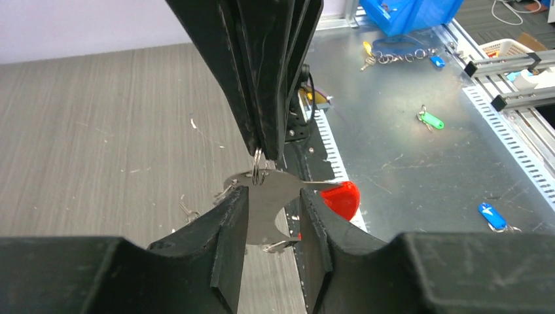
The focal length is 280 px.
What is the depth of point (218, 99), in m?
0.64
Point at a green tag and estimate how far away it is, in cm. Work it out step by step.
Location: (429, 118)
Edges: (421, 114), (443, 126)
Size in the image = sqrt((443 - 421)**2 + (126 - 114)**2) = 25 px
Physical size ~ 5.0 cm
Depth = focal length * physical size / size in the image = 280 * 5.0 / 25 = 56.0 cm
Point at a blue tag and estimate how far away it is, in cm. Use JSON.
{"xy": [486, 209], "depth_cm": 48.7}
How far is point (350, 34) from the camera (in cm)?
76.6
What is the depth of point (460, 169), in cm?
53.8
